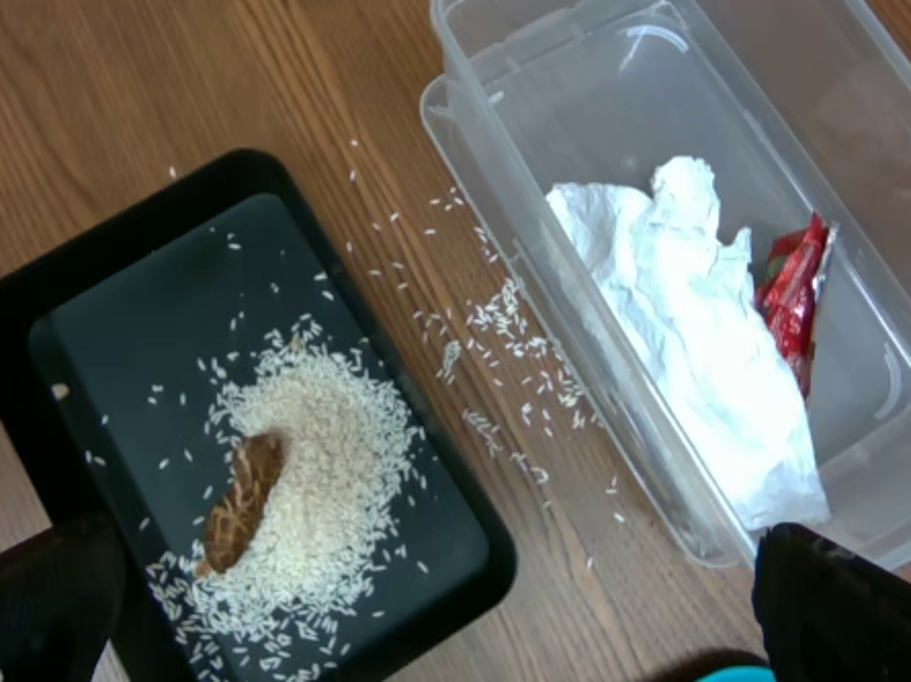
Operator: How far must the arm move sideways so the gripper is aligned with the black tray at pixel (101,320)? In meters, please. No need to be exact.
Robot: 0.19 m to the left.
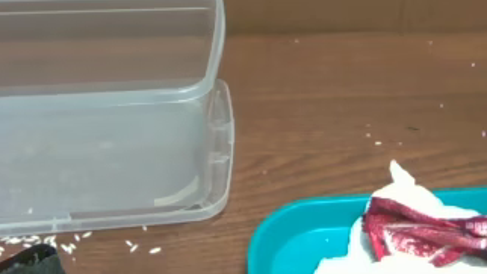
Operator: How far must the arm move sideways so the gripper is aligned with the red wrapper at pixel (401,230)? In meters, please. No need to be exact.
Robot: 0.06 m to the right.
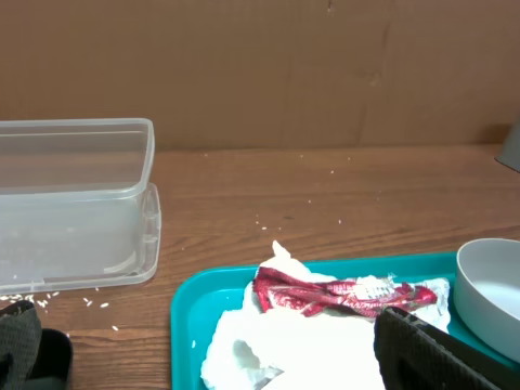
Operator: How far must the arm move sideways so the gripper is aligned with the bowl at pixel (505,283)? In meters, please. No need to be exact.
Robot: 0.28 m to the right.
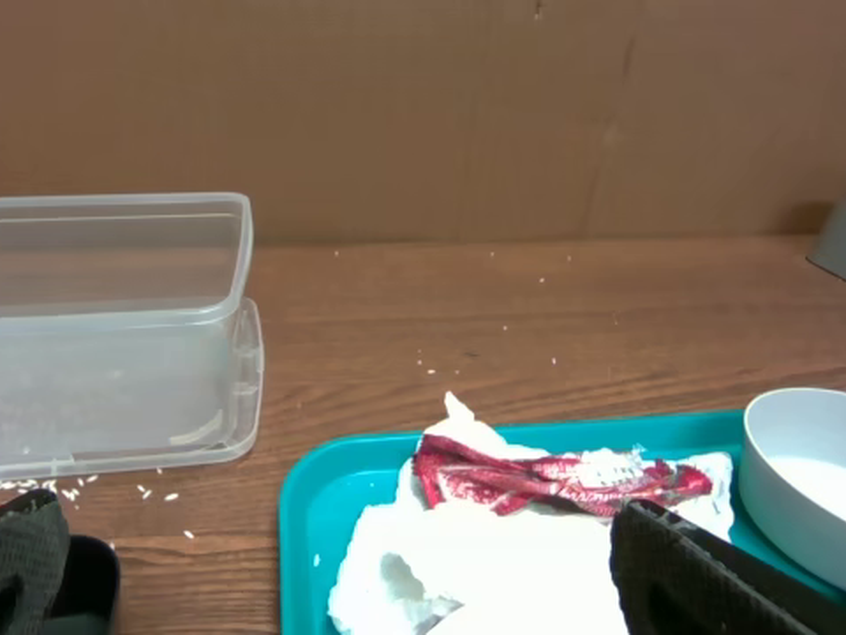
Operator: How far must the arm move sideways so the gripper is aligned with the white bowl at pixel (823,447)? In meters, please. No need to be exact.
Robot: 0.28 m to the right.
